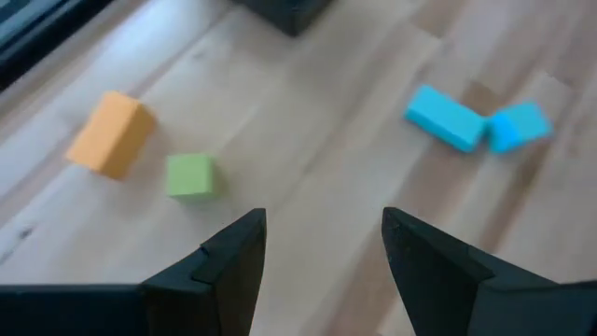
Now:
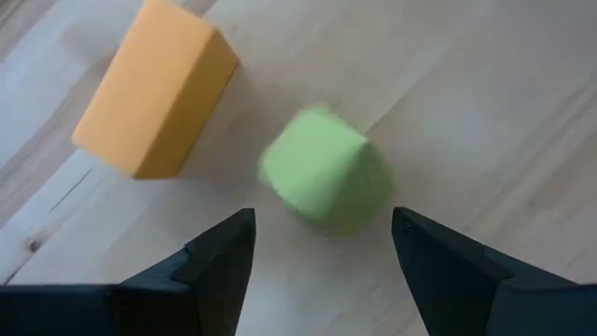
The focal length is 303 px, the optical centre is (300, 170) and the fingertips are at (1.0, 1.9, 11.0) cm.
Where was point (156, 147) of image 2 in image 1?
[108, 160]
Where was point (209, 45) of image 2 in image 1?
[137, 112]
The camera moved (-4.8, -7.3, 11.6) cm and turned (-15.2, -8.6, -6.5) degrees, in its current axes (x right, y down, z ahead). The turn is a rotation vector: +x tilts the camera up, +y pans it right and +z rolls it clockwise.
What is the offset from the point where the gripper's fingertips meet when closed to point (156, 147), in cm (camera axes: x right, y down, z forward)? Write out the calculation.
Match in image 1: (108, 160)
Lens distortion: small
With the camera's turn undone = (108, 160) rotated by (15.2, 8.6, 6.5) degrees = (165, 62)
Shift in y = 62 - 147 = -85 px
Pixels from centre = 62 - 170 = -108 px
Depth = (focal length * move down - pixels from centre * move ahead) / shift = (303 * (-7.3) - (-108) * 11.6) / (-85) = (-2211.9 - (-1252.8)) / (-85) = -959.1 / (-85) = 11.3 cm
Right of the camera = (x - centre x) * depth / focal length = (156 - 300) * 11.3 / 303 = -5.4 cm
Down from the camera = (y - centre y) * depth / focal length = (147 - 170) * 11.3 / 303 = -0.9 cm
From the fingertips = (right, down, depth) - fingertips = (-5.4, -0.9, 11.3) - (1.0, 1.9, 11.0) = (-6.4, -2.8, 0.3) cm
Would the fingertips close on that exact spot? no
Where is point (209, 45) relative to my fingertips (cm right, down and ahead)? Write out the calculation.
Match in image 1: (137, 112)
Lens distortion: small
With the camera's turn undone = (137, 112) rotated by (15.2, 8.6, 6.5) degrees = (192, 12)
Shift in y = 12 - 45 = -33 px
Pixels from centre = 12 - 170 = -158 px
Depth = (focal length * move down - pixels from centre * move ahead) / shift = (303 * (-7.3) - (-158) * 11.6) / (-33) = (-2211.9 - (-1832.8)) / (-33) = -379.1 / (-33) = 11.5 cm
Right of the camera = (x - centre x) * depth / focal length = (209 - 300) * 11.5 / 303 = -3.5 cm
Down from the camera = (y - centre y) * depth / focal length = (45 - 170) * 11.5 / 303 = -4.7 cm
From the fingertips = (right, down, depth) - fingertips = (-3.5, -4.7, 11.5) - (1.0, 1.9, 11.0) = (-4.5, -6.6, 0.5) cm
Would the fingertips close on that exact spot? no
